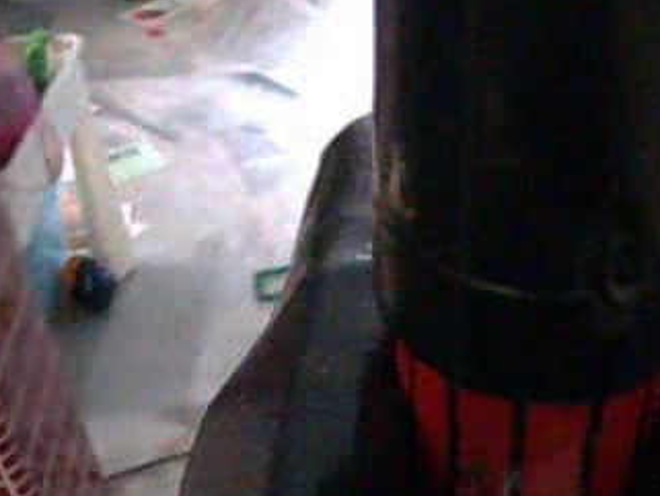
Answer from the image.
[INFO] depth of the red dustpan handle located at (525, 490): 0.063 m
[INFO] the point at (640, 459) depth estimate: 0.063 m
[INFO] lens-to-point at (656, 476) distance: 0.063 m
[INFO] distance camera to the point at (652, 387): 0.060 m
